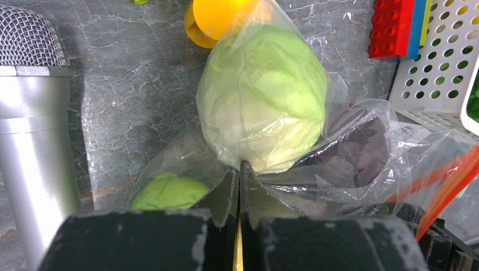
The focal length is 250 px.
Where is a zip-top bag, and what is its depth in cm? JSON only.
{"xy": [361, 186], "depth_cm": 24.5}
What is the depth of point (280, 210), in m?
0.08
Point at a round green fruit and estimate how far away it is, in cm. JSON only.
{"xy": [169, 192], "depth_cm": 17.4}
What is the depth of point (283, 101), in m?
0.13
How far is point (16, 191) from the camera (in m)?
0.14
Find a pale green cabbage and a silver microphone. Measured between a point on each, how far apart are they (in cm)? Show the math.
Pale green cabbage: at (263, 102), depth ≈ 12.8 cm
Silver microphone: at (31, 130), depth ≈ 13.0 cm
Gap in the image plane ≈ 12.5 cm
Depth gap = 13.0 − 12.8 = 0.2 cm
Total distance = √(gap in the image plane² + depth gap²) = √(12.5² + 0.2²) = 12.5 cm
